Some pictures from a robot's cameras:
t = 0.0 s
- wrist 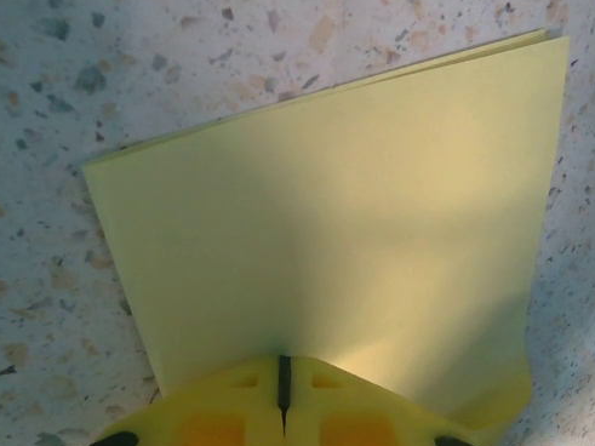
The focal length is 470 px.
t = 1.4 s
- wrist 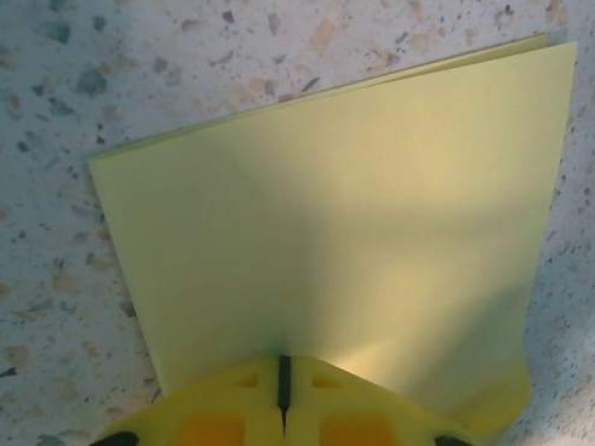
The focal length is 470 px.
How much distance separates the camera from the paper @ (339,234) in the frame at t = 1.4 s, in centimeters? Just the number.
9.0

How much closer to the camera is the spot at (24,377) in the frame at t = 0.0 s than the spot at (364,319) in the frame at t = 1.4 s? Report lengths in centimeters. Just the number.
3.3

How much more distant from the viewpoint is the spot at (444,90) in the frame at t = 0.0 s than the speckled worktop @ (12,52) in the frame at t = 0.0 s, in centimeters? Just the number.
3.4

